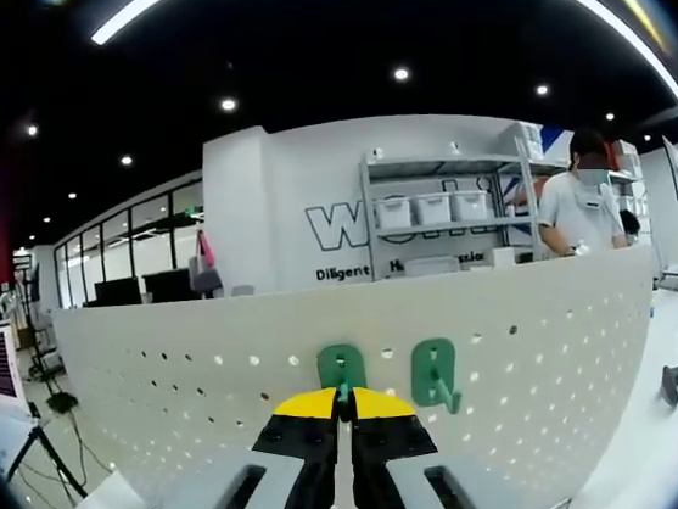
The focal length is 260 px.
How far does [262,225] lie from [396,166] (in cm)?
132.5

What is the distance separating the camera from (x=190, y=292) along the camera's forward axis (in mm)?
2926

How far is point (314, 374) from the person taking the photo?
0.133 meters

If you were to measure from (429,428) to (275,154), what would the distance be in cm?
286.6

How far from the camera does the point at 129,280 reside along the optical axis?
2081 millimetres

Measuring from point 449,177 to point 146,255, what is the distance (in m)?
4.411

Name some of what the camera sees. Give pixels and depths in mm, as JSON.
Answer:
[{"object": "green hook", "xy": [341, 369], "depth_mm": 127}, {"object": "white pegboard", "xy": [194, 382], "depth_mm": 141}]

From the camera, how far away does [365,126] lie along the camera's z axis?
2540mm

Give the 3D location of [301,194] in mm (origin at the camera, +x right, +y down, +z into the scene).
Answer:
(-388, -623, 2586)

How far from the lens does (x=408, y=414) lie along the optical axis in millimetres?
78

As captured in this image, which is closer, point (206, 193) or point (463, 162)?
point (463, 162)

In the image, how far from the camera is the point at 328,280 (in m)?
2.579

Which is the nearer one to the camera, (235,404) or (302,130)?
(235,404)

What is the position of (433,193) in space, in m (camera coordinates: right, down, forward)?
(0.970, -0.642, 2.474)

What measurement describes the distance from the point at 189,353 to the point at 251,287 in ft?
7.728

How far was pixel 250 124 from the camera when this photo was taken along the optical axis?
2608 millimetres

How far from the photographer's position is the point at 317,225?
8.459 feet

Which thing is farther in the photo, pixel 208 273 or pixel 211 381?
pixel 208 273
